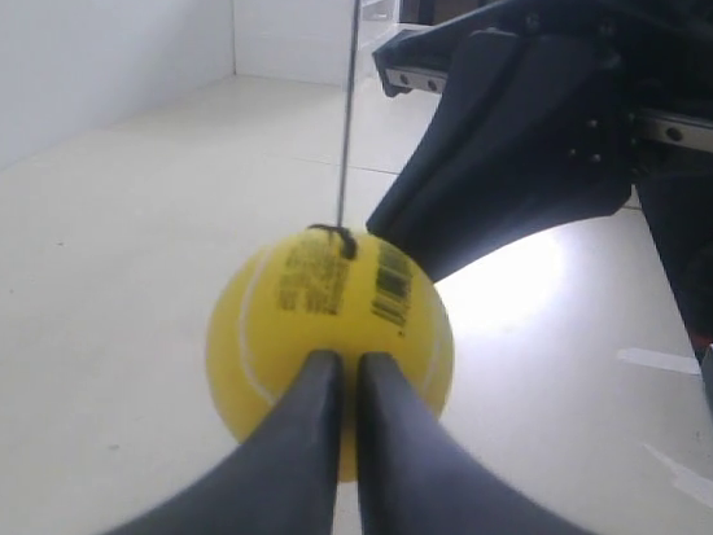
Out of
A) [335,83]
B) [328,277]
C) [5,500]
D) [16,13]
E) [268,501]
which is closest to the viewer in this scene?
[268,501]

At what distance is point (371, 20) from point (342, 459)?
3.912ft

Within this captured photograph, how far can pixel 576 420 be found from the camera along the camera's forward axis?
0.403 metres

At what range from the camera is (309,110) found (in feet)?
3.287

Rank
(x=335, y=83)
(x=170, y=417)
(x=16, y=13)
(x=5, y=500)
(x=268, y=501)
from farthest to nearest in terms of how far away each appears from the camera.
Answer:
(x=335, y=83) → (x=16, y=13) → (x=170, y=417) → (x=5, y=500) → (x=268, y=501)

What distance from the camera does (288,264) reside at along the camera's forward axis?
5.29 inches

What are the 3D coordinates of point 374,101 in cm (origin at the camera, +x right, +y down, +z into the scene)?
(3.0, -28.0, 106.8)

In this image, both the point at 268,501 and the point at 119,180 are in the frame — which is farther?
the point at 119,180

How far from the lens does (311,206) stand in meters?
0.673

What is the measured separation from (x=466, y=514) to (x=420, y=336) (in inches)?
2.75

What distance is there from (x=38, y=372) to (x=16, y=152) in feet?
1.345

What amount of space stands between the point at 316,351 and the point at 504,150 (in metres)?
0.096

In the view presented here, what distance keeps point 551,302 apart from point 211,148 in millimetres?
490

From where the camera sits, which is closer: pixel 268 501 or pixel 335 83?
pixel 268 501

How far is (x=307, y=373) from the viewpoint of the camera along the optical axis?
0.105 m

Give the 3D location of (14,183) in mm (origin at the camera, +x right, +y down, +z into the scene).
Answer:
(-367, -91, 691)

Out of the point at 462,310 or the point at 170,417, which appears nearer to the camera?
the point at 170,417

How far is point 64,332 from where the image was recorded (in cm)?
46.0

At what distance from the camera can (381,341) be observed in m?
0.129

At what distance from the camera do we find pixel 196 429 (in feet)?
1.253

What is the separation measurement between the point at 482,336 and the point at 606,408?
10.0 cm

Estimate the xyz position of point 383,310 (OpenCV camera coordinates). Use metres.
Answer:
(0.005, 0.009, 0.131)

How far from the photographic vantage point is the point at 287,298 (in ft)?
0.426
